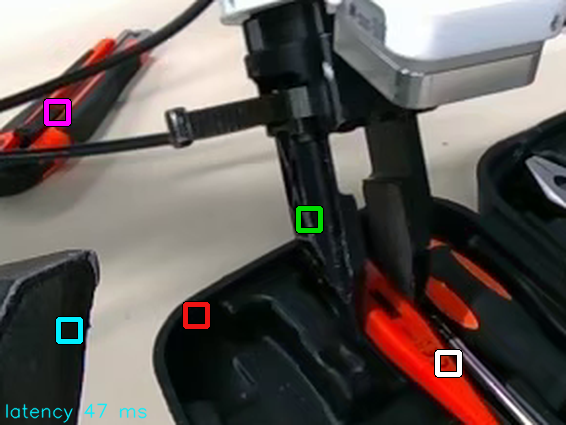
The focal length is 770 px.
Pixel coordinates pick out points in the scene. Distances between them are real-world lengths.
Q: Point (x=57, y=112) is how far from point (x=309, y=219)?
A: 19.5 centimetres
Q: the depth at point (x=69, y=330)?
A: 9.0 centimetres
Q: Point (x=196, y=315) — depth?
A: 27.2 centimetres
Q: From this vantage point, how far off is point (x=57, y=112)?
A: 39.3 centimetres
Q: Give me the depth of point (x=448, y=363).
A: 25.2 centimetres
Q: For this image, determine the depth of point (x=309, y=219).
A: 25.1 centimetres
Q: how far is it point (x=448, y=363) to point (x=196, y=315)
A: 8.8 centimetres
